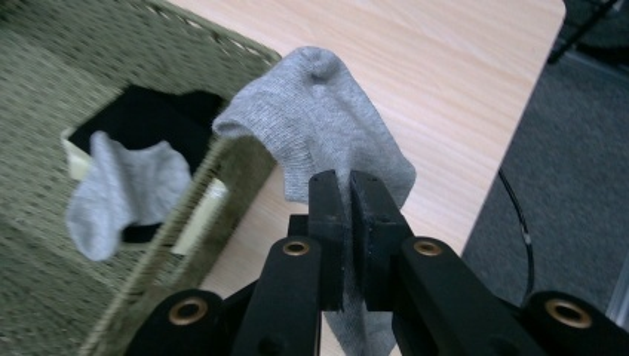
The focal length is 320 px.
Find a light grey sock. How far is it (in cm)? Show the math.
Pixel: (129, 190)
Edge pixels: (108, 257), (143, 149)
Size in the image = sqrt((143 - 108)^2 + (257 - 149)^2) = 114 px
Real size: about 9.0 cm
Distance = focal length * real size / size in the image = 320 * 9.0 / 114 = 25.3 cm
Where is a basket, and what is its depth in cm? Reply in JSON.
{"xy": [86, 48], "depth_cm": 35.7}
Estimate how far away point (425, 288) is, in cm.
6.0
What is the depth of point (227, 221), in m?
0.27
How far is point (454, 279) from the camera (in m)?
0.06
